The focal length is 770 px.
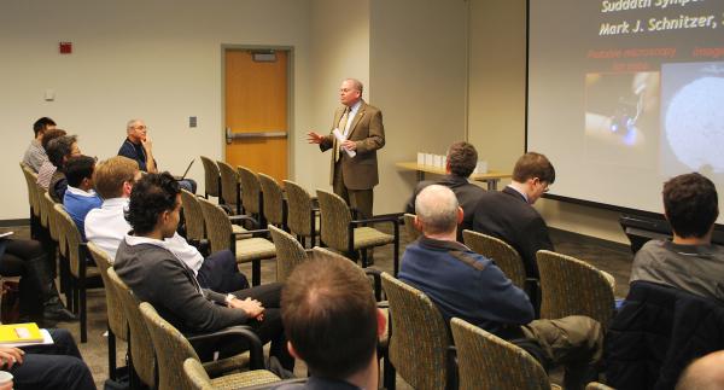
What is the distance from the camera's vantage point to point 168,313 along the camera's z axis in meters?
2.97

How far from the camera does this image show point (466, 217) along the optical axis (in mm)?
4340

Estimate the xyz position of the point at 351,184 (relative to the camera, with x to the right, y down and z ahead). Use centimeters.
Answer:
(-9, -10, 695)

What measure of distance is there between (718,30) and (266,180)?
360 cm

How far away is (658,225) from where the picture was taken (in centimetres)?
335

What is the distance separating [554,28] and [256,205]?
3.29m

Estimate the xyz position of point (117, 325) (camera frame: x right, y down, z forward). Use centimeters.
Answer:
(-108, 57, 340)

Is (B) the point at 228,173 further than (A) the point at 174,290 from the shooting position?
Yes

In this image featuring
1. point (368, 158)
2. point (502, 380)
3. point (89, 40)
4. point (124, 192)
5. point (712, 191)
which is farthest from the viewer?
point (89, 40)

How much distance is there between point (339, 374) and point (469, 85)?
308 inches

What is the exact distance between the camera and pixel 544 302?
11.5 feet

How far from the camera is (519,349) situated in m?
2.25

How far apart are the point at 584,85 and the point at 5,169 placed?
6.08m

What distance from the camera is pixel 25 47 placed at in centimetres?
829

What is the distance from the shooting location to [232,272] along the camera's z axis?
12.5 feet

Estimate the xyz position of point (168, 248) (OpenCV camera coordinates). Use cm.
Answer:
(-79, 22, 315)

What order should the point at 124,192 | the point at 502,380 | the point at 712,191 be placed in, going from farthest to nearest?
1. the point at 124,192
2. the point at 712,191
3. the point at 502,380

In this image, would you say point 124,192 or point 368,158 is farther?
point 368,158

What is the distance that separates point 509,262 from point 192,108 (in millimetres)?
6249

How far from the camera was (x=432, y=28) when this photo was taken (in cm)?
877

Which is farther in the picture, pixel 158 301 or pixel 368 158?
pixel 368 158

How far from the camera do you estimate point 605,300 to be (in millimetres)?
3201

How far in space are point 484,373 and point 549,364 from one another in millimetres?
804
